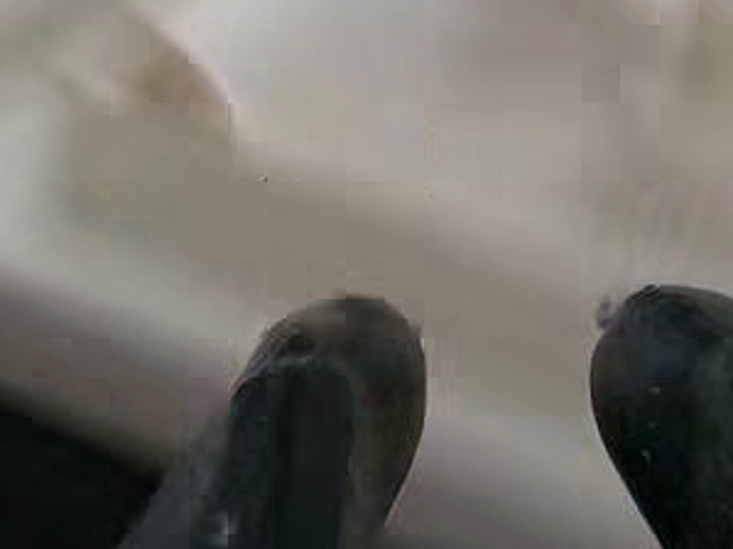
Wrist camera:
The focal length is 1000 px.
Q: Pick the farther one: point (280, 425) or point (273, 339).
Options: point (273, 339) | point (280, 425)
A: point (273, 339)
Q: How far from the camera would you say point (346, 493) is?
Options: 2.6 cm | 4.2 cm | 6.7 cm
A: 6.7 cm
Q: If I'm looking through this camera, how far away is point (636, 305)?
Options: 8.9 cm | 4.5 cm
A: 8.9 cm
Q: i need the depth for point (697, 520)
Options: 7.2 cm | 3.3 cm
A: 7.2 cm
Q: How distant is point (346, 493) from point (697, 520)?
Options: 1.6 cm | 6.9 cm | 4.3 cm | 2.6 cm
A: 2.6 cm
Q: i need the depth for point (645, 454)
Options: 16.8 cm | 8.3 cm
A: 8.3 cm
